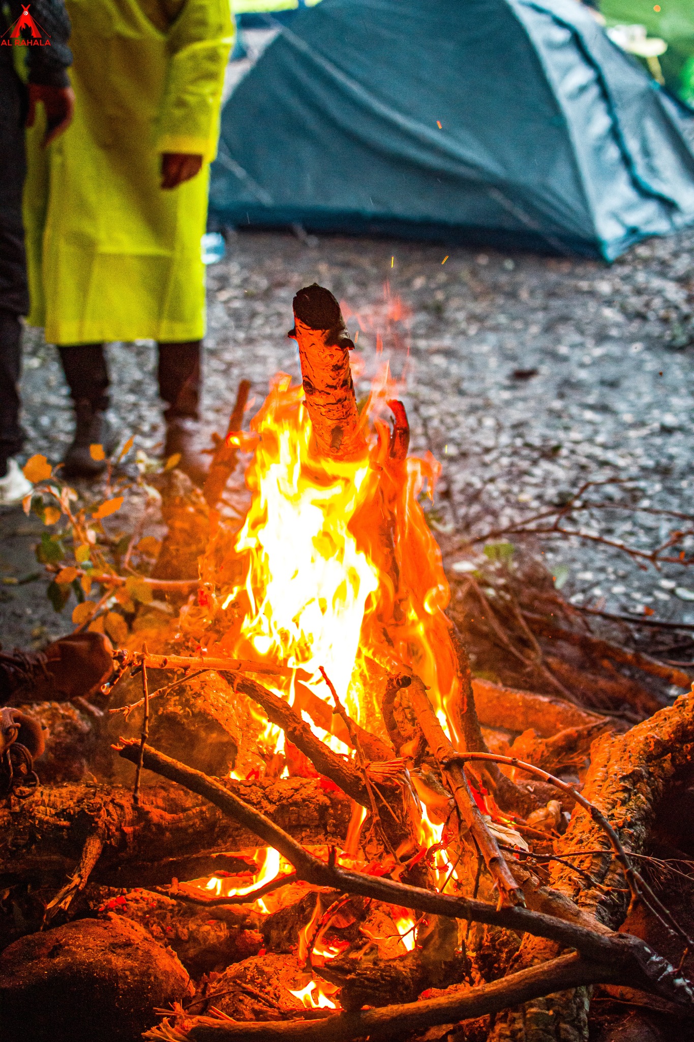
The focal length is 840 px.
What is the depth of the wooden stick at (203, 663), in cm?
184.9
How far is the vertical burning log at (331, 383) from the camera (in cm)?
186.1
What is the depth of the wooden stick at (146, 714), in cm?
160.2
